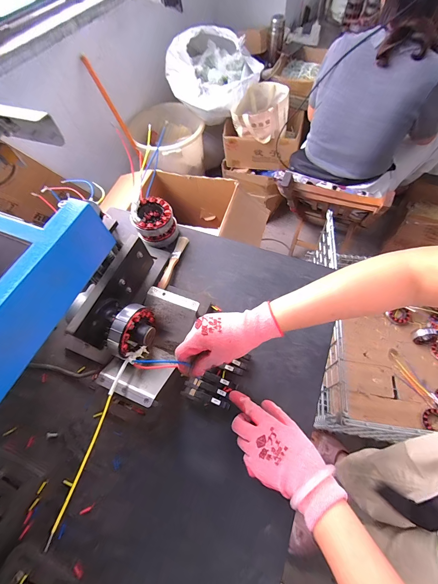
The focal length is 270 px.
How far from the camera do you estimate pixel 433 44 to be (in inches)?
26.35

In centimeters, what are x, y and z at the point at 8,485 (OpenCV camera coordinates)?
(-31.1, 28.2, 43.3)

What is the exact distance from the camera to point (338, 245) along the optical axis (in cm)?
147.5

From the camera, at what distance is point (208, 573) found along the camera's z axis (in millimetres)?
379

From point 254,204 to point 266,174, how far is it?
36.4 centimetres

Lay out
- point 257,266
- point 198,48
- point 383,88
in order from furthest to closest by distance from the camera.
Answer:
1. point 198,48
2. point 383,88
3. point 257,266

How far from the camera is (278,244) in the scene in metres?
1.52

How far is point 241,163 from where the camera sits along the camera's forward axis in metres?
1.37

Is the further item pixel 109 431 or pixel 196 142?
pixel 196 142

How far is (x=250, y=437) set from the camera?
387mm

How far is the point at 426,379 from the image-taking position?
1039 mm

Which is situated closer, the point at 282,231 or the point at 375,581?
the point at 375,581

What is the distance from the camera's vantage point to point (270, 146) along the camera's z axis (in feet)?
4.02

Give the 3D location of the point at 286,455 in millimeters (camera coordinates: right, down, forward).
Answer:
(85, 201, 357)

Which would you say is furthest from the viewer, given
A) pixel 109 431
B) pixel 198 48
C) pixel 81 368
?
pixel 198 48

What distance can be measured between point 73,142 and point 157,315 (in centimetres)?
114.5

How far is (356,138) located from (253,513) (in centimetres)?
102.2

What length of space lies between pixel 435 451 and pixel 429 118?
87.3 cm

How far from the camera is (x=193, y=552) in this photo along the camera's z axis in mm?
389

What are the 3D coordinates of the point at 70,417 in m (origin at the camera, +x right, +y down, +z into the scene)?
(-0.249, 0.206, 0.483)

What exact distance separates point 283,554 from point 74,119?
1.53 meters

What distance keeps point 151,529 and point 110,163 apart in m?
1.45

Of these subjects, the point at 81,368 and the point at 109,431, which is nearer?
the point at 109,431
